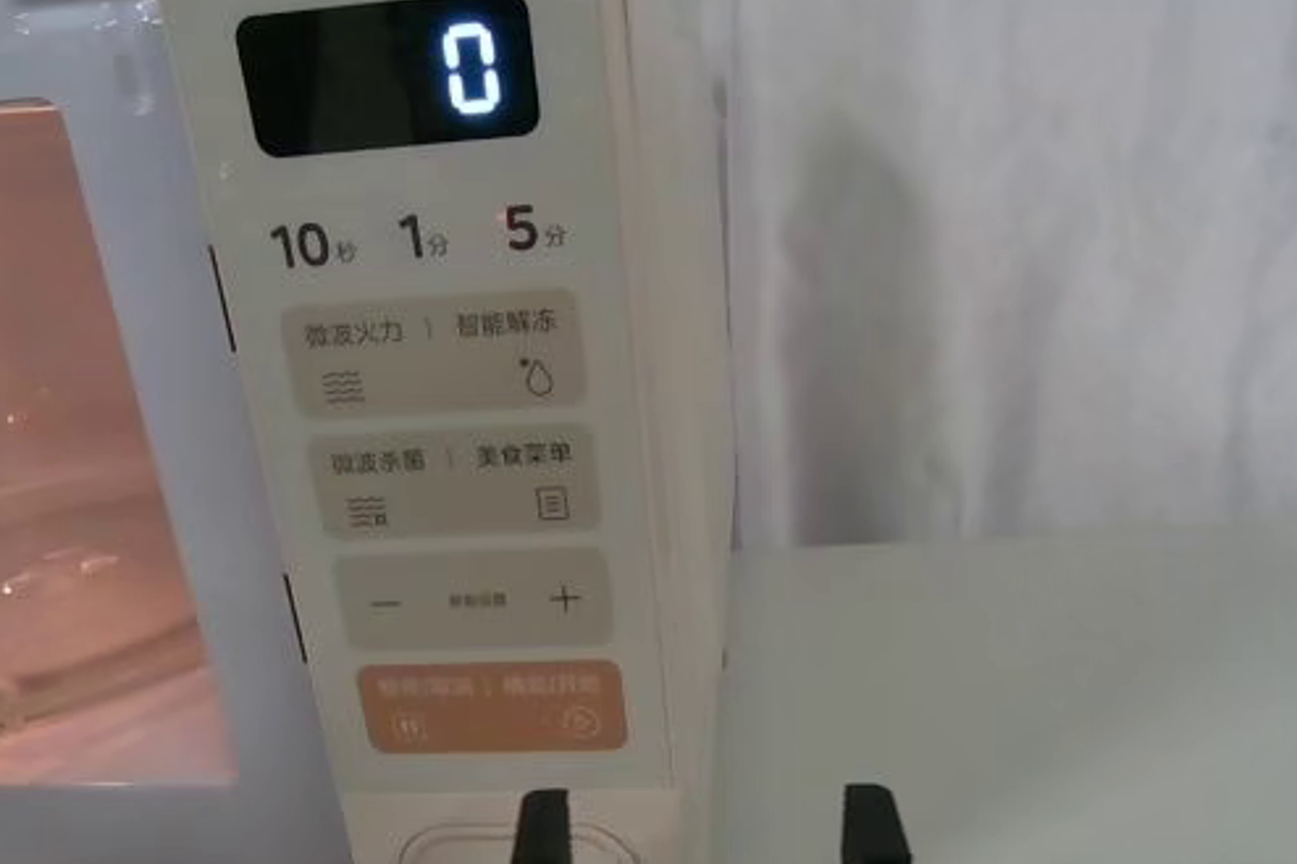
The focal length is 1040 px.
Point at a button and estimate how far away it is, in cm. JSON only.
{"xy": [492, 594], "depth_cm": 21.7}
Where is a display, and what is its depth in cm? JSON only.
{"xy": [410, 69], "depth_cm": 18.1}
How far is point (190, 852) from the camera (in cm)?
28.8
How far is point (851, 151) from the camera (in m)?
0.505
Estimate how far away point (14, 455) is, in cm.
54.2
